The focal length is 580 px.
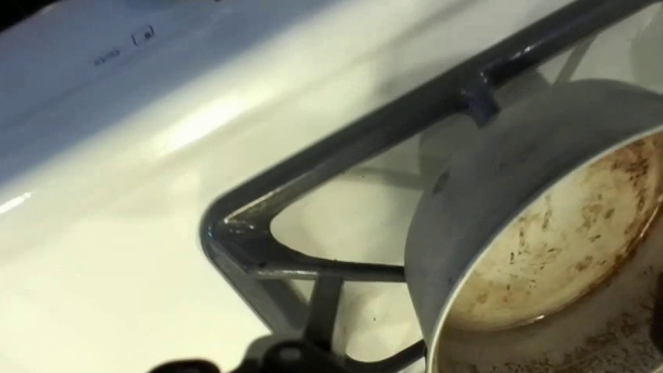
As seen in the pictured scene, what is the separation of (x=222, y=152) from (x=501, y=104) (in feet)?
0.384

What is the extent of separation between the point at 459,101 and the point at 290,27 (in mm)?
74

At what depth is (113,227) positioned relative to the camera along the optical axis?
0.231 m

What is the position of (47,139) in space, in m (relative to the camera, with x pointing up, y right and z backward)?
(0.016, -0.100, -0.219)

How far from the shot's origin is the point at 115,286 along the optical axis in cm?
24.5

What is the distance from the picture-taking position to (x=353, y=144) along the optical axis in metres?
0.234

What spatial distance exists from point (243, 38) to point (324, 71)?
0.099ft

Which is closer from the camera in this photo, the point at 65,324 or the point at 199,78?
the point at 199,78

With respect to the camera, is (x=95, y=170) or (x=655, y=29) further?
(x=655, y=29)

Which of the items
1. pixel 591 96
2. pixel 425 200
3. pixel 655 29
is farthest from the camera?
pixel 655 29

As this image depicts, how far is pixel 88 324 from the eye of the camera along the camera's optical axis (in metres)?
0.252

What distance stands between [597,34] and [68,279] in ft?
0.784

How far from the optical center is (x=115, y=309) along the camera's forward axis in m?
0.251

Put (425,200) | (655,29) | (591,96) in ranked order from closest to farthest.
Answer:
1. (591,96)
2. (425,200)
3. (655,29)

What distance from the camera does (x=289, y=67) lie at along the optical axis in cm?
21.3

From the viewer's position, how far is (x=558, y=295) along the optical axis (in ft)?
0.907

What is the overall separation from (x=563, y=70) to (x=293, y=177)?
0.126 m

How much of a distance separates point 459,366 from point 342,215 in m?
0.091

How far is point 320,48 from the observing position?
21.3 centimetres

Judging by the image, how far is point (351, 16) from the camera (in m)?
0.210

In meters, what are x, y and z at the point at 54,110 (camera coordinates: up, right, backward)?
(0.028, -0.102, -0.229)

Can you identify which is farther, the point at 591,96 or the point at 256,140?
the point at 256,140

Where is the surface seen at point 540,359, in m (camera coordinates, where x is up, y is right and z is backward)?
(-0.085, 0.103, -0.270)
